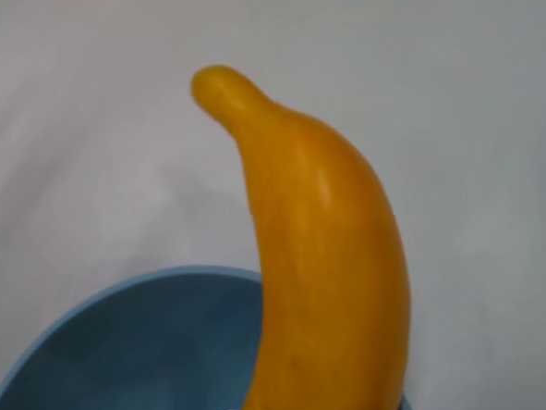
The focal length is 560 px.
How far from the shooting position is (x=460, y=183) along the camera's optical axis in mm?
262

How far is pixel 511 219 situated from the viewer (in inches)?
9.85

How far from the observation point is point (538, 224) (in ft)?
0.81

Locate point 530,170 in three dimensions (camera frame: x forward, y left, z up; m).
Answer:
(0.257, -0.118, 0.016)

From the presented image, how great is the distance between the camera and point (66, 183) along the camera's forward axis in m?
0.31

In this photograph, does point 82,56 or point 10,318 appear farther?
point 82,56

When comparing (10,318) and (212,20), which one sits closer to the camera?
(10,318)

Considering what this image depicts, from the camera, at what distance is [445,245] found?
25.1cm

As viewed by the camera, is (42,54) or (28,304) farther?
(42,54)

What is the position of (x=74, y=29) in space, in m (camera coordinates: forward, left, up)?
(0.351, 0.123, 0.109)

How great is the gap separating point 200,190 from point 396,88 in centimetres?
11.4

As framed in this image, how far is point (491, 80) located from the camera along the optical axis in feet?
0.92

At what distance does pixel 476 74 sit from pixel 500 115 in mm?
26

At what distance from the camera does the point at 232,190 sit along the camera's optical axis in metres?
0.28

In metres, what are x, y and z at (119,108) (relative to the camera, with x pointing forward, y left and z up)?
(0.320, 0.087, 0.055)

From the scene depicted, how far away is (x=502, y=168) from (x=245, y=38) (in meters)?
0.16

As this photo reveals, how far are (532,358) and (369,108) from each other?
13.8 cm

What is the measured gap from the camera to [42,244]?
0.29 metres

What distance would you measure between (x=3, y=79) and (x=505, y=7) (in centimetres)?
29.3

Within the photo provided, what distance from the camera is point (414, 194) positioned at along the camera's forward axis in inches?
10.40

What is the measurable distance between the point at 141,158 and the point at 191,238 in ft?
0.19
